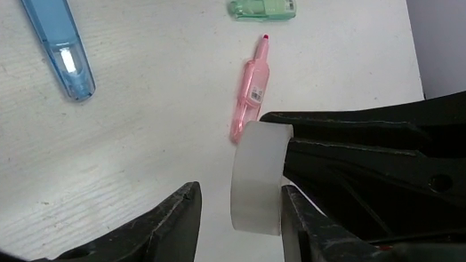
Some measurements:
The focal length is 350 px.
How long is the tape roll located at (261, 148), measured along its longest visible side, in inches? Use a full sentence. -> At its longest, the tape roll located at (261, 148) measures roughly 1.9 inches.
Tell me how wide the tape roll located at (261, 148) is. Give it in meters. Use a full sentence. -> The real width of the tape roll located at (261, 148) is roughly 0.021 meters.
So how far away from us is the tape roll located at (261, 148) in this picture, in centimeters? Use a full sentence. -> In this image, the depth of the tape roll located at (261, 148) is roughly 14.9 centimeters.
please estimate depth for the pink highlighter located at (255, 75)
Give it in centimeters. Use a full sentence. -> The camera is separated from the pink highlighter located at (255, 75) by 35.1 centimeters.
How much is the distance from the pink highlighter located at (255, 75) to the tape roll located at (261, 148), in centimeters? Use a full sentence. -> The segment joining the pink highlighter located at (255, 75) and the tape roll located at (261, 148) has a length of 21.5 centimeters.
